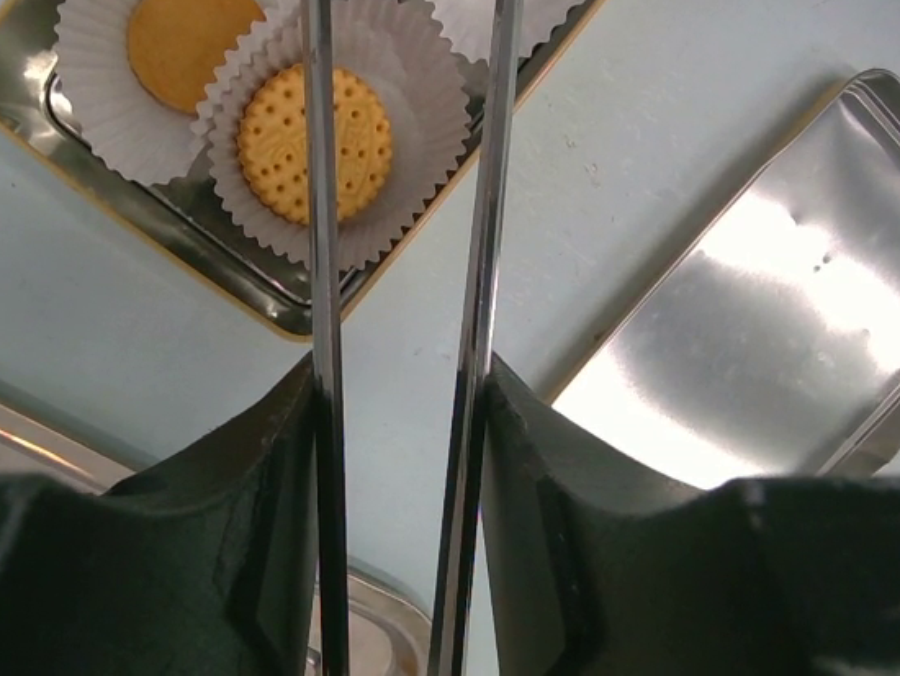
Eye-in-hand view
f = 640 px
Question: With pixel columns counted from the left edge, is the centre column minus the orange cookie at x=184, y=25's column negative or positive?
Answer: positive

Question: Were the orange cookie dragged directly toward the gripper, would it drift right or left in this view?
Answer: right

